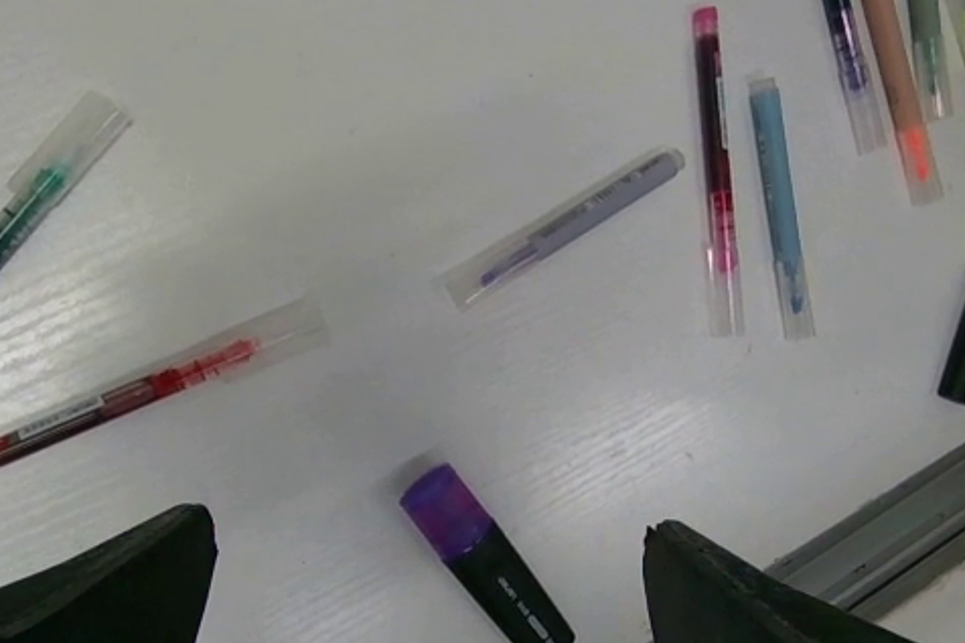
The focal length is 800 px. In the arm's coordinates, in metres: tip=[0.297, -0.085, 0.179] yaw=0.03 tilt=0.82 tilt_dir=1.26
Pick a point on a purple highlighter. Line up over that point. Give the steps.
Purple highlighter: at (444, 510)
Where the gripper would land: (290, 433)
Error right in the image ≈ 0.059 m
Error up in the image ≈ -0.031 m
Image right, in the arm's axes = (cos(yaw), sin(yaw)) = (cos(0.03), sin(0.03)) = (1.000, 0.030)
Image up, in the arm's axes = (-sin(yaw), cos(yaw)) = (-0.030, 1.000)
Move = error right · image right + error up · image up = 0.059 · (1.000, 0.030) + (-0.031) · (-0.030, 1.000) = (0.060, -0.029) m
Target = tip + move = (0.297, -0.085) + (0.060, -0.029) = (0.357, -0.114) m
Distance to move = √(0.060² + (-0.029)²) = 0.067 m
Lined up before the move (within 0.02 m)? 0.067 ≥ 0.02, so no
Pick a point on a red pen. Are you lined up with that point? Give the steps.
Red pen: at (724, 256)
Where the gripper would land: (290, 433)
Error right in the image ≈ 0.196 m
Error up in the image ≈ 0.075 m
Image right, in the arm's axes = (cos(yaw), sin(yaw)) = (cos(0.03), sin(0.03)) = (1.000, 0.030)
Image up, in the arm's axes = (-sin(yaw), cos(yaw)) = (-0.030, 1.000)
Move = error right · image right + error up · image up = 0.196 · (1.000, 0.030) + 0.075 · (-0.030, 1.000) = (0.194, 0.081) m
Target = tip + move = (0.297, -0.085) + (0.194, 0.081) = (0.491, -0.004) m
Distance to move = √(0.194² + 0.081²) = 0.210 m
Lined up (within 0.02 m)? 0.210 ≥ 0.02, so no
